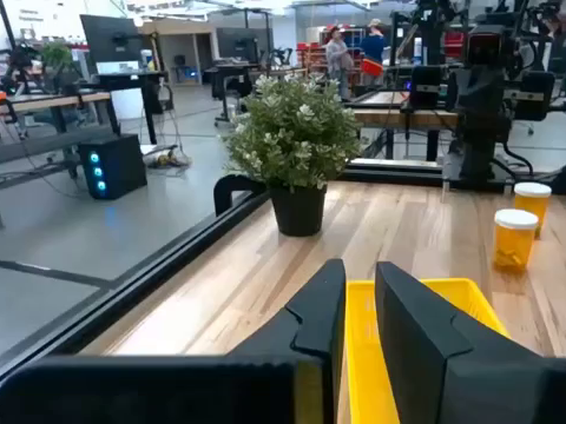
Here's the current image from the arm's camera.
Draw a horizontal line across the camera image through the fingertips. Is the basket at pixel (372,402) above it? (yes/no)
No
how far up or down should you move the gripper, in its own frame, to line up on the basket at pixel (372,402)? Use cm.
down by 17.3
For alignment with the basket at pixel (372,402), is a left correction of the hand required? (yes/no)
No
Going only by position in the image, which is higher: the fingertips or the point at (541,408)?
The fingertips
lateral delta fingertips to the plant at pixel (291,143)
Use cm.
left by 5.7
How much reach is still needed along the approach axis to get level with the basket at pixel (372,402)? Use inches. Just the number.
4.9
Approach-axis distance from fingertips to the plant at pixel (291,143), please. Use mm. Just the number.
373
